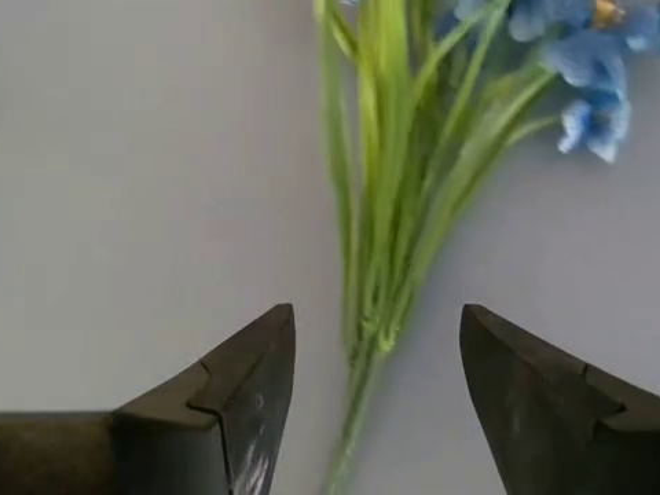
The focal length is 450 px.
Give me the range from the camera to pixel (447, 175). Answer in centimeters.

~16.0 centimeters

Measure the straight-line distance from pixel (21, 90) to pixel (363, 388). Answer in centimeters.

~20.4 centimeters

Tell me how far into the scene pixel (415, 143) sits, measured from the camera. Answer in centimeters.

~15.8 centimeters

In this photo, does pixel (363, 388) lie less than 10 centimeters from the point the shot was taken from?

No

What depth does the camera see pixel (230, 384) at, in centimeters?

~6.5 centimeters

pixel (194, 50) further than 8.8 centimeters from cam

Yes

